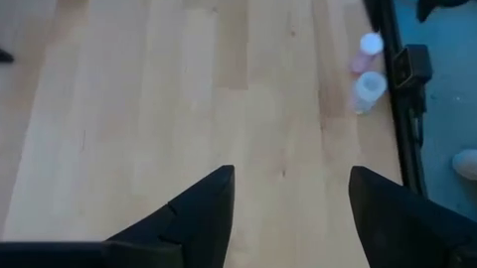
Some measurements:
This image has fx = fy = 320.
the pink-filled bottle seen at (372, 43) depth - 381 mm
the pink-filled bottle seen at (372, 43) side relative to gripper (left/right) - right
